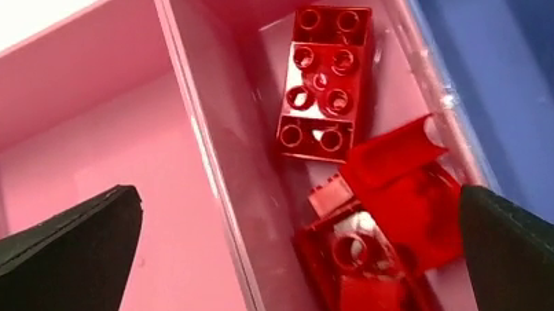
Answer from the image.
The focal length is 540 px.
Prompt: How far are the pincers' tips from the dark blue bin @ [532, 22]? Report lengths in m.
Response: 0.13

